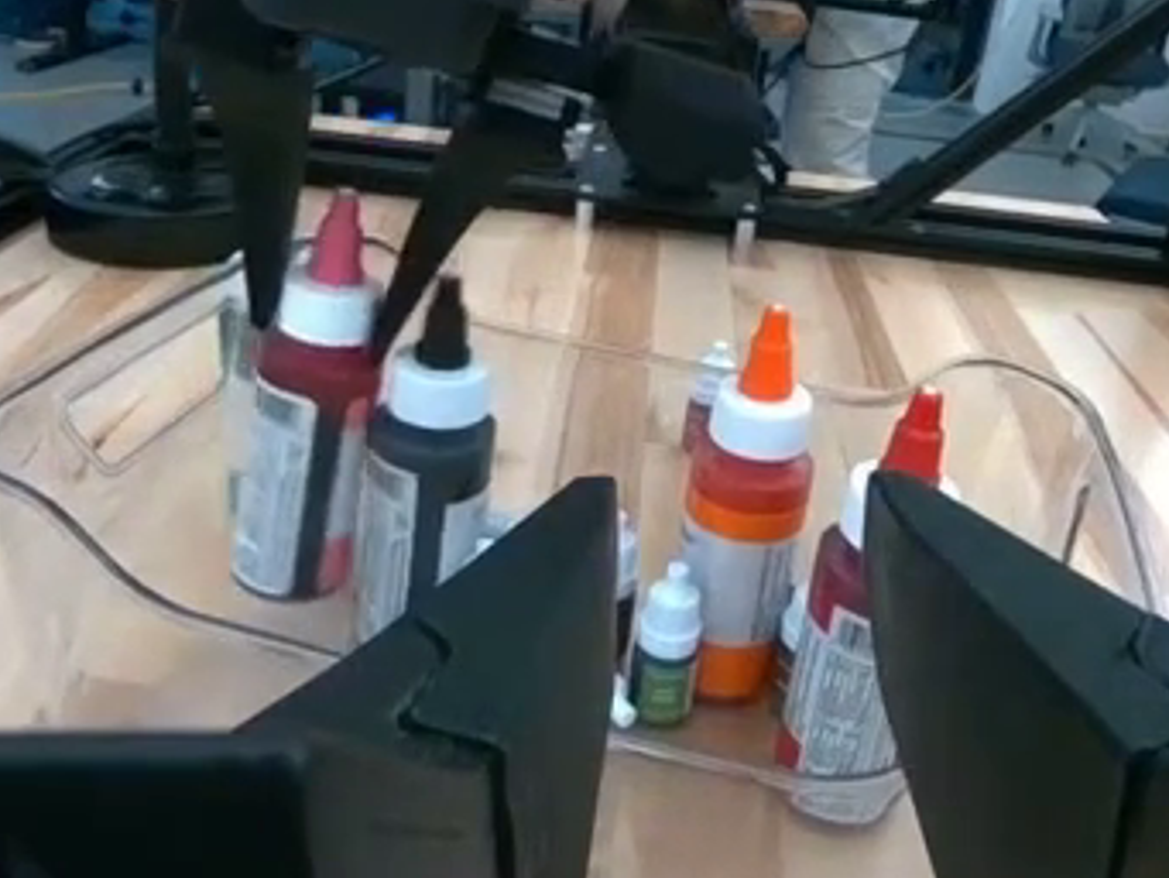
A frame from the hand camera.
(1) The red cap at pixel (x=334, y=269) stays where it is. Does the bottle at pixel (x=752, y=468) need to be moved left or right to reach it? Return JSON.
Solution: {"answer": "left"}
(2) To get to the red cap at pixel (x=334, y=269), does the bottle need to travel up or down in the frame? Return JSON.
Solution: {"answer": "up"}
